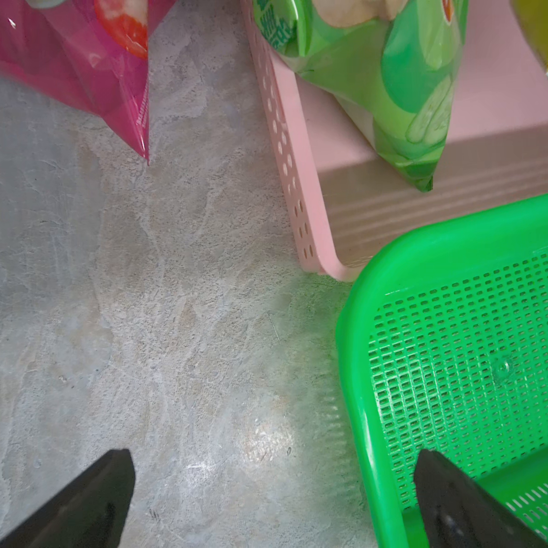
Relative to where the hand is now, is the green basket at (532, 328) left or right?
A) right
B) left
A
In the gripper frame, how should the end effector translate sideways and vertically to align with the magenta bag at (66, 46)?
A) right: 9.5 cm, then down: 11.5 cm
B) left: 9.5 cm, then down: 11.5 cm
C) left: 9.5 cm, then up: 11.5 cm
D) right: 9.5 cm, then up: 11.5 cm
C
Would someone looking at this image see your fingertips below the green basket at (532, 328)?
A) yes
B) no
A
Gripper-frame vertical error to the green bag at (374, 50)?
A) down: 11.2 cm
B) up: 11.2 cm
B
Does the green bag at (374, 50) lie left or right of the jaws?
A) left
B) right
B
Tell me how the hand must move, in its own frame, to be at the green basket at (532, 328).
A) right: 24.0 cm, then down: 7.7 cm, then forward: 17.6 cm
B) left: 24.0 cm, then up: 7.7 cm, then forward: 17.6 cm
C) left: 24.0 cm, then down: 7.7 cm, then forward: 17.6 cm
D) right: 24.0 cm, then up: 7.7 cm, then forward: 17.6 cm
A
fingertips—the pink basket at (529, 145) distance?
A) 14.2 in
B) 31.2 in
A
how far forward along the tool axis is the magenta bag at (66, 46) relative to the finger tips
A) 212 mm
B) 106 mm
B
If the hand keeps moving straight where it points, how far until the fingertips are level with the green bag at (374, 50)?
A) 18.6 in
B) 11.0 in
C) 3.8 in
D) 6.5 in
C
